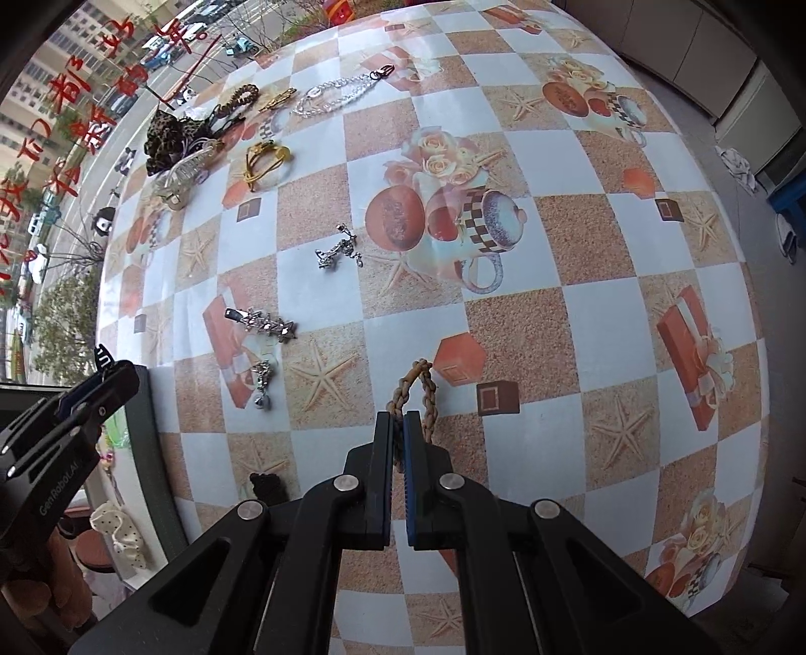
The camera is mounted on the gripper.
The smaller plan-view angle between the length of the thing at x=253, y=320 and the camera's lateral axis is 18 deg.
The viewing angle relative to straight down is 14 deg.
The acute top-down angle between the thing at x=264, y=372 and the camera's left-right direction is 87 deg.
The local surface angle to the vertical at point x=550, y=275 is 90 deg.
